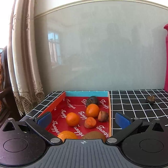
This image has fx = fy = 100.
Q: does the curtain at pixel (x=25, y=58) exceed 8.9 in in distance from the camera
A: Yep.
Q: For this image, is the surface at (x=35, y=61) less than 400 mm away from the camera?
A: Nope.
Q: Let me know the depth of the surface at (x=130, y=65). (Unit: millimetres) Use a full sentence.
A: The estimated depth of the surface at (x=130, y=65) from the camera is 483 mm.
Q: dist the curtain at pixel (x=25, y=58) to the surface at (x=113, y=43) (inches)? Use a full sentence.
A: Measured in 3D, the distance from the curtain at pixel (x=25, y=58) to the surface at (x=113, y=43) is 20.5 in.
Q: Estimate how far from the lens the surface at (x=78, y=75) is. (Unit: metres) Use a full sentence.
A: From the viewpoint of this photo, the surface at (x=78, y=75) is 0.568 m away.
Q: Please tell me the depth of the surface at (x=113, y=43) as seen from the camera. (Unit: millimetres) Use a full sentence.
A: The estimated depth of the surface at (x=113, y=43) from the camera is 477 mm.
